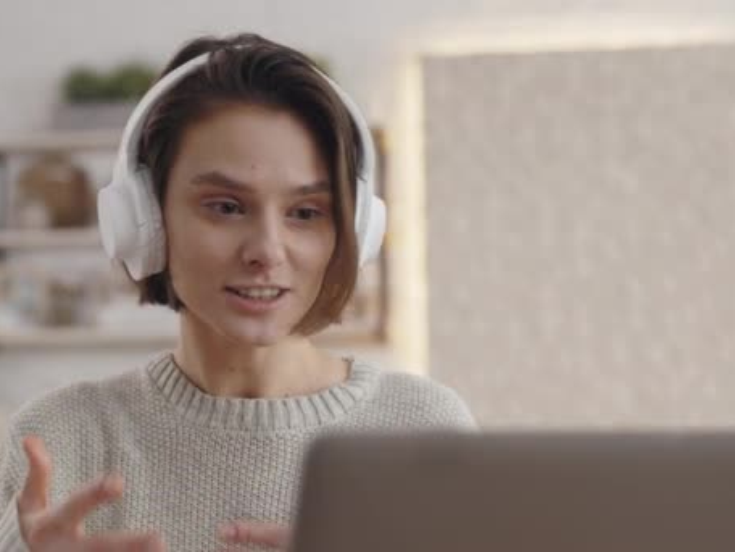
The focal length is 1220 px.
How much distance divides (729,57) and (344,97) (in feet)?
7.45

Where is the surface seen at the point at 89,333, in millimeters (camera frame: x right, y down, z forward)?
(-711, 146, 3092)

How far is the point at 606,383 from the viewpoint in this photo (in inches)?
116

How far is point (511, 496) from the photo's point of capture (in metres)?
0.40

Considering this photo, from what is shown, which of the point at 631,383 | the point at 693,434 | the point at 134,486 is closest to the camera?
the point at 693,434

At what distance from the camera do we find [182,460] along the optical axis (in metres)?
1.01

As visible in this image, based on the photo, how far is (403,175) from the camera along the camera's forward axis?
3106mm

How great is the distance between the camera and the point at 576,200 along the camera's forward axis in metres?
2.99

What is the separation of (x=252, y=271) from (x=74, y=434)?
245mm

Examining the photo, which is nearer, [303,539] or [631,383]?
[303,539]

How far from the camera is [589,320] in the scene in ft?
9.74

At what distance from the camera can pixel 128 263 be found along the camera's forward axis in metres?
1.00

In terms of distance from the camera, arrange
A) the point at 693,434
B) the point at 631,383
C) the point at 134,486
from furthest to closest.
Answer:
the point at 631,383
the point at 134,486
the point at 693,434

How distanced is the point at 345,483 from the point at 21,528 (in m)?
0.37

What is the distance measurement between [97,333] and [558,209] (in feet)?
3.94

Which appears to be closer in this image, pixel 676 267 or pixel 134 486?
pixel 134 486

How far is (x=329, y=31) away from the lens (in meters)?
3.12

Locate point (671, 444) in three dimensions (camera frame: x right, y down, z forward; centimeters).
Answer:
(10, 6, 40)

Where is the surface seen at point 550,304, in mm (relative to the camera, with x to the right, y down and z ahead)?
(445, 69, 2977)

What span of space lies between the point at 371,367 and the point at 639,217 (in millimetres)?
2021

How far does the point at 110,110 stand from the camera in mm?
3142

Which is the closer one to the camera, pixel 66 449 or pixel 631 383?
pixel 66 449

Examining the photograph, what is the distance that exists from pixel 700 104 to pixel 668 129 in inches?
3.9
